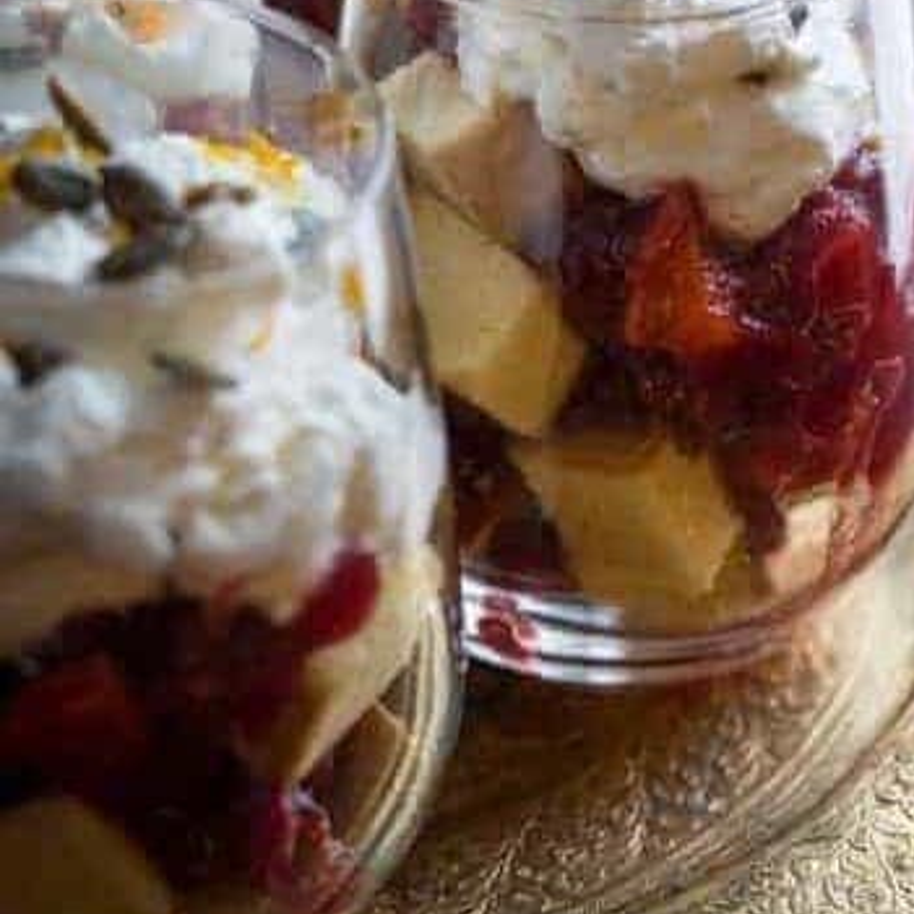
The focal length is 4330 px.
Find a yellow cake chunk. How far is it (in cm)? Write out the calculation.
Location: (490, 321)
Opposite edges: (415, 191), (550, 425)
Size in the image = √((550 - 415)² + (425 - 191)²) = 270 px
Real size ≈ 3.1 cm
Distance = focal length × real size / size in the image = 4330 × 3.1 / 270 = 49.7 cm
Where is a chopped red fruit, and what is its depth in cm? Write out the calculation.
Location: (680, 287)
Opposite edges: (667, 191), (691, 360)
Size in the image = √((691 - 667)² + (360 - 191)²) = 171 px
Real size ≈ 1.9 cm
Distance = focal length × real size / size in the image = 4330 × 1.9 / 171 = 48.1 cm
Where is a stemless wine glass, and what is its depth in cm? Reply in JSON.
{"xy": [657, 196], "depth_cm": 48.6}
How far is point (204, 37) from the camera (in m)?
0.48
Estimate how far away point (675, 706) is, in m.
0.53
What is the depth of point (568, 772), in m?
0.52
